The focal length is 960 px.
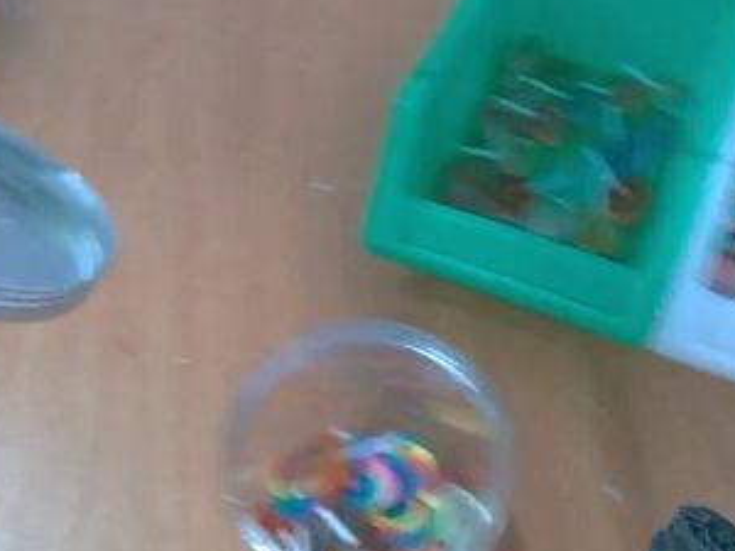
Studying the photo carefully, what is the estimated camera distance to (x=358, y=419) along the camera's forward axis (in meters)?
0.359

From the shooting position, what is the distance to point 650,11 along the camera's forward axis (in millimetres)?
463

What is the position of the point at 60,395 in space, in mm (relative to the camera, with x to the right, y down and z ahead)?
(-132, 51, 405)

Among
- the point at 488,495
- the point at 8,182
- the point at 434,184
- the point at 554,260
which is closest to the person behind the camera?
the point at 8,182

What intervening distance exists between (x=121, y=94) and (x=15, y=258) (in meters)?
0.287

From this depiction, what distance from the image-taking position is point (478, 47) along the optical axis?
1.454ft

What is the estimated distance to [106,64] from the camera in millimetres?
519

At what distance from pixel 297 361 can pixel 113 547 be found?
0.119m

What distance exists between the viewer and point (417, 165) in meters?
0.415

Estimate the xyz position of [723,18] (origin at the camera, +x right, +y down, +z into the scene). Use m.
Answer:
(0.163, -0.118, 0.447)

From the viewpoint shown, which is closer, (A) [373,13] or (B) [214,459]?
(B) [214,459]

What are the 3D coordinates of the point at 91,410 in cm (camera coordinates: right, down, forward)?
(-11.7, 5.7, 40.1)

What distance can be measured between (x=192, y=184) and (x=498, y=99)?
159 millimetres

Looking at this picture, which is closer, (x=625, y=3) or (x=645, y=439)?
(x=645, y=439)

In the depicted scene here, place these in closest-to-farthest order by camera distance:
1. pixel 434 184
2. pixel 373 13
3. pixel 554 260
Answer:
pixel 554 260
pixel 434 184
pixel 373 13

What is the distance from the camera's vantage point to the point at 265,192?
0.466 m

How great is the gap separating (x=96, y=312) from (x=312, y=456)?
0.450ft

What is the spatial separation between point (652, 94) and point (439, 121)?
0.123 m

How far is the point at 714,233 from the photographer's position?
36.6 cm

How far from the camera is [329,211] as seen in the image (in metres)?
0.459

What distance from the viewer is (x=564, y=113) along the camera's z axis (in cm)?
47.9

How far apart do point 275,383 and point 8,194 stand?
0.107 metres
